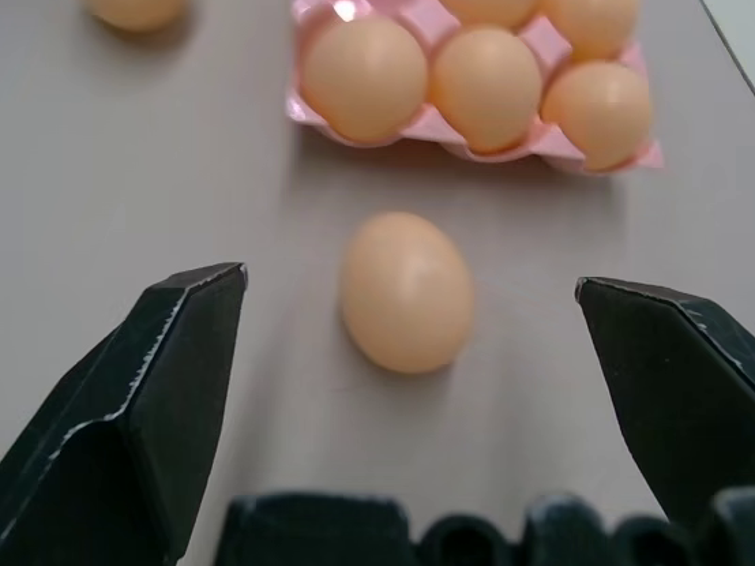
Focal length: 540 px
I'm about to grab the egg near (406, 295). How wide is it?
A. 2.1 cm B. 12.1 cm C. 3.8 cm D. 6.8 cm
C. 3.8 cm

